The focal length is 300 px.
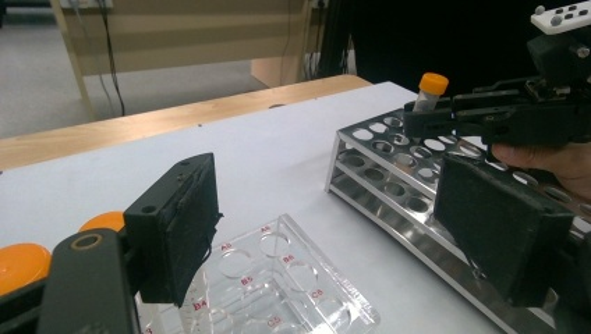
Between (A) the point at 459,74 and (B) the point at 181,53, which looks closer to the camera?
(A) the point at 459,74

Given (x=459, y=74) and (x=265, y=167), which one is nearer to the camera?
(x=265, y=167)

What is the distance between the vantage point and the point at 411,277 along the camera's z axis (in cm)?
24.3

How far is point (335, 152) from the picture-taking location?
28.6 centimetres

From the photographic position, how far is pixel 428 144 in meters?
0.270

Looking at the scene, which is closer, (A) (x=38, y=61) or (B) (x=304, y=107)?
(B) (x=304, y=107)

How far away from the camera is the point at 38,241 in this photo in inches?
9.08

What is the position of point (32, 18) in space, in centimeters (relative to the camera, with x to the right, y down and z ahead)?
(-264.3, -149.5, 303.0)

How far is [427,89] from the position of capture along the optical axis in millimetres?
249

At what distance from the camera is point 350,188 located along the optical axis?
293 millimetres

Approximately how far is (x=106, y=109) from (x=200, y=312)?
167.6 centimetres

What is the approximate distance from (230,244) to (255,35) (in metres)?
1.591

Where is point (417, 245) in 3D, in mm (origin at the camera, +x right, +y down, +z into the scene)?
(100, 64, 247)

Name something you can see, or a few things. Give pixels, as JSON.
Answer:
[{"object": "rack", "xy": [389, 173]}, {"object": "clear well plate", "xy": [279, 285]}]

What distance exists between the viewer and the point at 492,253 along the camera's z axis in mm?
79

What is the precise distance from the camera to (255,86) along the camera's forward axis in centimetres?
218.1

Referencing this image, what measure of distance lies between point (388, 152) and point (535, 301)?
0.189 metres

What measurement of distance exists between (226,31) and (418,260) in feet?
4.932
